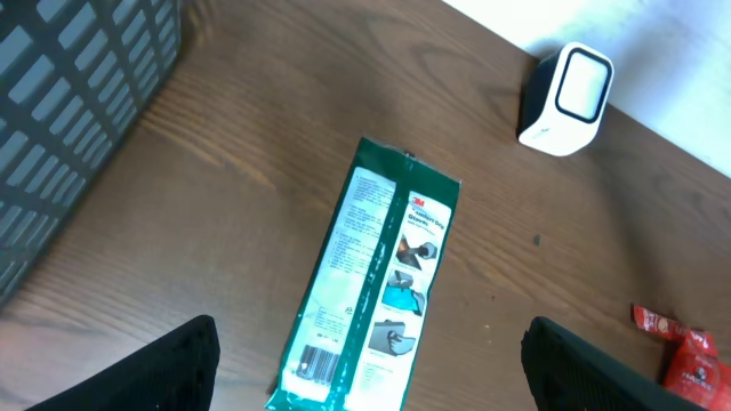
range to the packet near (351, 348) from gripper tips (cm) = 30
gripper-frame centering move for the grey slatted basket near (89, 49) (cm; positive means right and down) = [-16, -6]
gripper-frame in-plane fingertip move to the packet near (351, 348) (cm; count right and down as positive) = [-2, 22]
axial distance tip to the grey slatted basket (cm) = 15
